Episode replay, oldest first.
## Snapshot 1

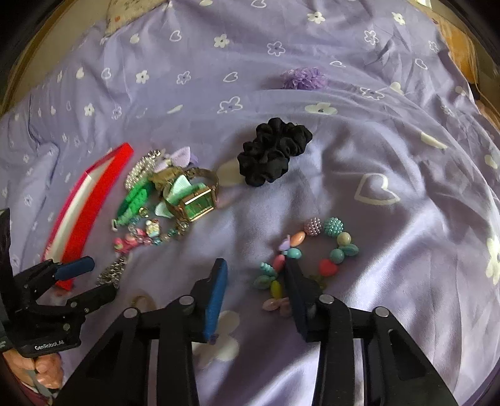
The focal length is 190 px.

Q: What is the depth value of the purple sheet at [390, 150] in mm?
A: 143 millimetres.
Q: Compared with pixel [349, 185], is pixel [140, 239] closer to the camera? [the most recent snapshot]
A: Nope.
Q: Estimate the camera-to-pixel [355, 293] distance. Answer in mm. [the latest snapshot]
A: 83 millimetres.
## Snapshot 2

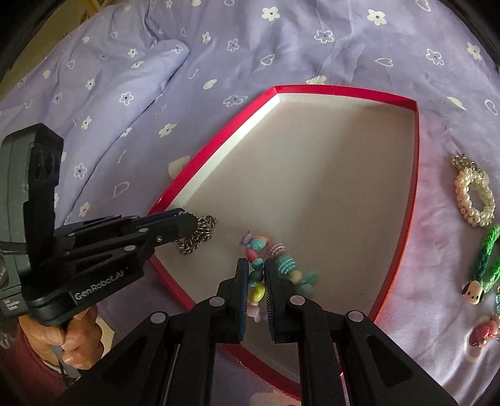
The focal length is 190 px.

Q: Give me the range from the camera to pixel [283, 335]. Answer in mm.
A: 62 millimetres.
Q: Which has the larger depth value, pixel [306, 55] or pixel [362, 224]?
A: Pixel [306, 55].
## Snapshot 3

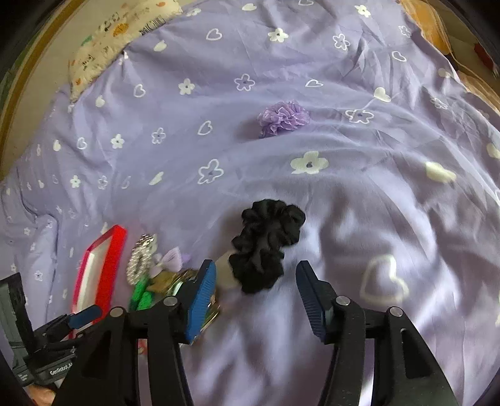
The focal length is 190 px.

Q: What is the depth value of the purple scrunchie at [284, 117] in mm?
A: 243 millimetres.
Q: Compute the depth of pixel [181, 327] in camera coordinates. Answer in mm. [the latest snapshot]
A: 66 millimetres.
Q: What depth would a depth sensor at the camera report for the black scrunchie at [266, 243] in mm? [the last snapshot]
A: 152 millimetres.
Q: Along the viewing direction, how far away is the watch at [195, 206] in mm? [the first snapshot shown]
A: 161 millimetres.
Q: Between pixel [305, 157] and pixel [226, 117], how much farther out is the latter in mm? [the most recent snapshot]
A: 137 millimetres.
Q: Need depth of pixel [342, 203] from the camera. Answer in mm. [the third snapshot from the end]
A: 131 millimetres.
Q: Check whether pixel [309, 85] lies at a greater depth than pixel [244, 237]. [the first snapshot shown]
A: Yep.
